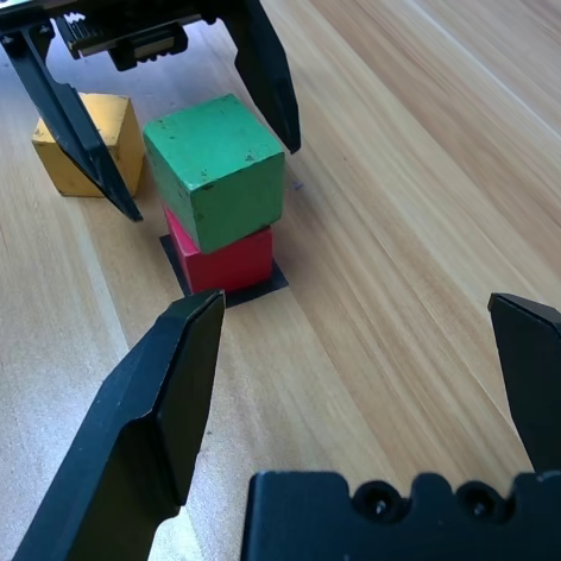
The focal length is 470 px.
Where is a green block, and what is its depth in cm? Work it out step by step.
Location: (218, 163)
Endpoints: (194, 107), (248, 234)
Span in the image = √((248 − 194)² + (234 − 107)²) = 138 px
Physical span ≈ 5.4 cm
Distance = focal length × physical span / span in the image = 470 × 5.4 / 138 = 18.4 cm
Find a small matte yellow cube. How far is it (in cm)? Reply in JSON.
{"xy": [112, 112], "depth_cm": 23.8}
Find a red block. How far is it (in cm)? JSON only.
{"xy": [238, 266], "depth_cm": 21.7}
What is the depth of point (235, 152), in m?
0.174
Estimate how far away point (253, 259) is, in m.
0.218
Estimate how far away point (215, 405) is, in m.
0.202
